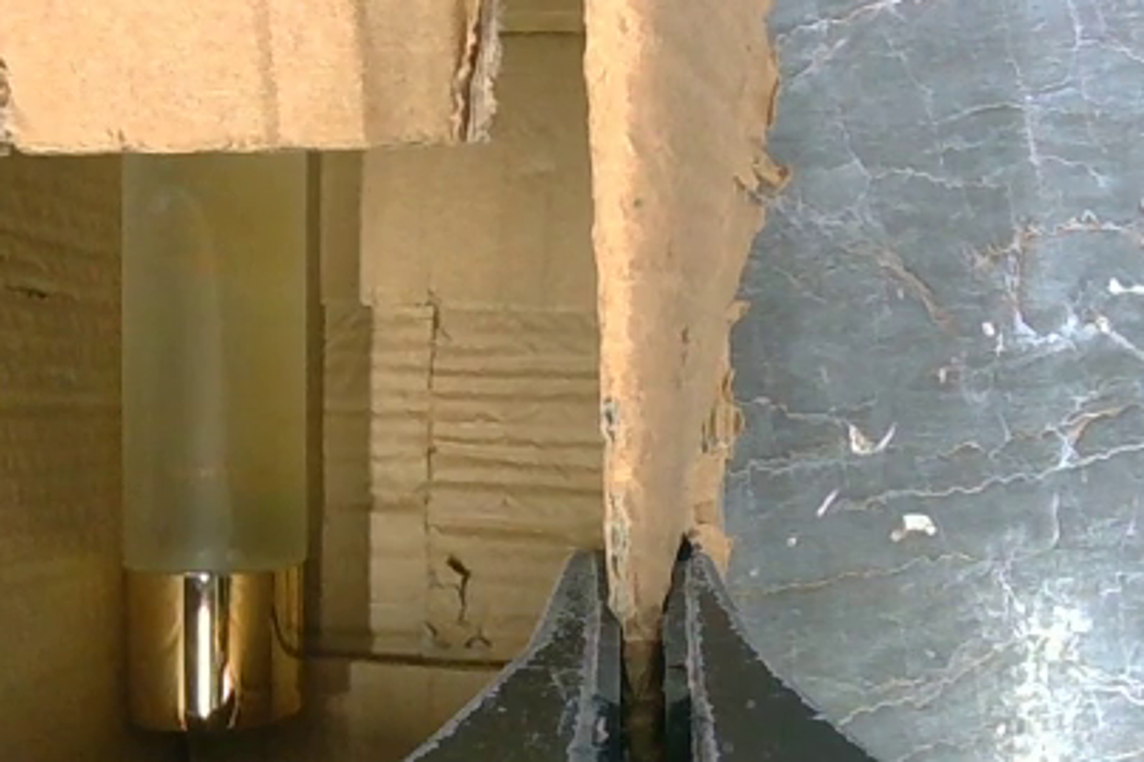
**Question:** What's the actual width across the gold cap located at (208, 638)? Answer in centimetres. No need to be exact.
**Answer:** ~4 centimetres

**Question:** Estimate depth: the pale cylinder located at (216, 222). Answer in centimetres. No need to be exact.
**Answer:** ~27 centimetres

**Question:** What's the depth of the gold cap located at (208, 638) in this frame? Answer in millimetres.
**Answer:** ~278 millimetres

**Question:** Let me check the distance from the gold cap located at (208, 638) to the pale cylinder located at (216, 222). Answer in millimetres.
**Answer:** ~104 millimetres

